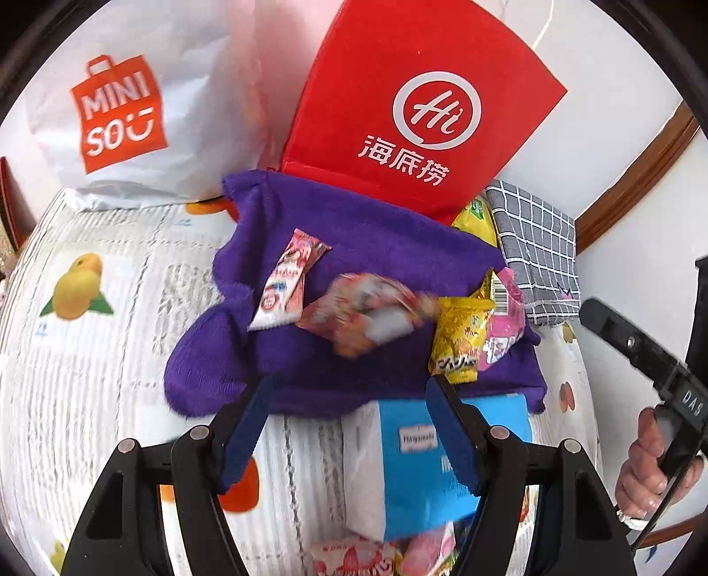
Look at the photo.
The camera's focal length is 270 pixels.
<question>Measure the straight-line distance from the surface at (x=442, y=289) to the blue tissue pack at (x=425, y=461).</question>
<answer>20.7 cm</answer>
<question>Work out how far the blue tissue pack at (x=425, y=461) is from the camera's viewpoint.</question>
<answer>13.5 cm</answer>
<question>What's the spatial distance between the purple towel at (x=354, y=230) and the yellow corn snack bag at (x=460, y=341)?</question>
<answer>15.5 cm</answer>
